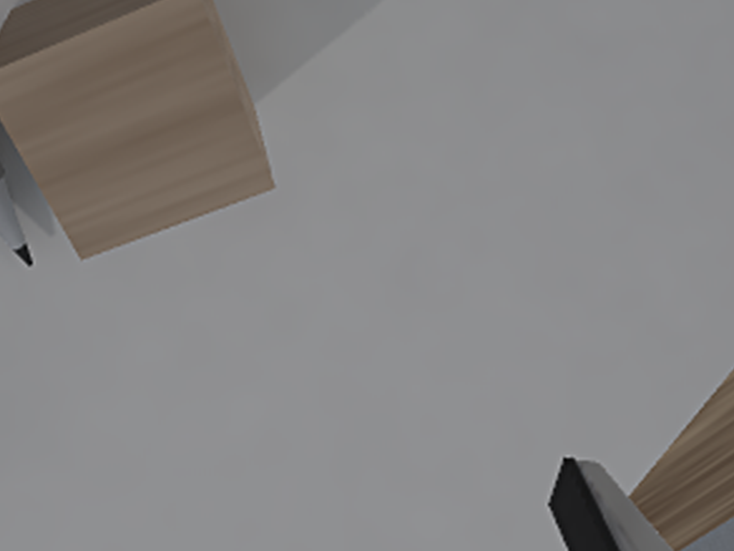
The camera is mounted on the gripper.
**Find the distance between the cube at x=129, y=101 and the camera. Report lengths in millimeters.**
Approximately 160 millimeters.

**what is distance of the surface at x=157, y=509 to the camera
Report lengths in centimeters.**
It's roughly 29.2 centimeters from the lens.

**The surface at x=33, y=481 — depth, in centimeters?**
I'd estimate 27.3 centimeters.

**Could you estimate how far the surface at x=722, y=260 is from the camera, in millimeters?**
It's roughly 277 millimeters from the lens.

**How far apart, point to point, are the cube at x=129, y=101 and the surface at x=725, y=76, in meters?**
My estimate is 0.161 meters.

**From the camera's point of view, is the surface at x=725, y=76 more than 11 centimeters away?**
Yes

